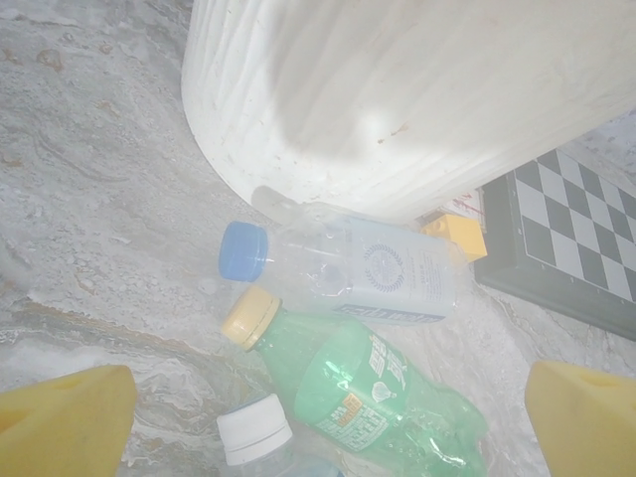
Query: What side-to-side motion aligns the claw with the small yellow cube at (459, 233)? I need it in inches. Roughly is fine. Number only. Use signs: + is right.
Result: 4
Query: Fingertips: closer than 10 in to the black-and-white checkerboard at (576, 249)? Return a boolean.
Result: false
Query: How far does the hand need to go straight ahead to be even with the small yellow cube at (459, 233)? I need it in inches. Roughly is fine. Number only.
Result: 8
